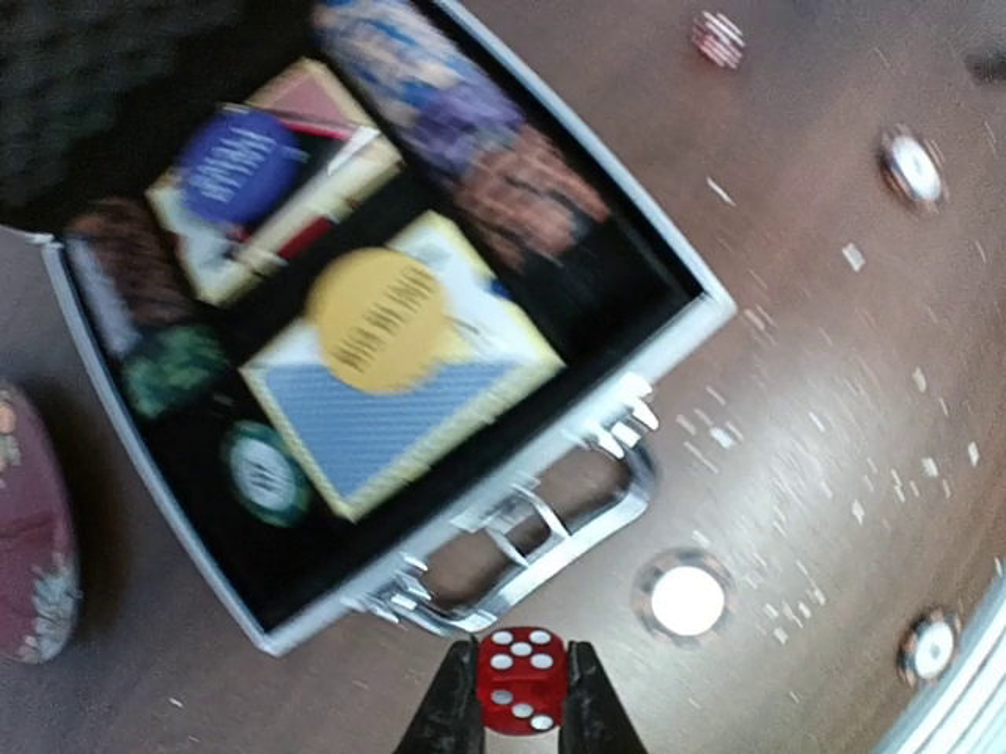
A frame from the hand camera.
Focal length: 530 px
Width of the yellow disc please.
4.5cm
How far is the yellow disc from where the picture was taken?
16.8cm
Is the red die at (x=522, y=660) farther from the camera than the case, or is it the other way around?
the case
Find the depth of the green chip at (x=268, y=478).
17.8cm
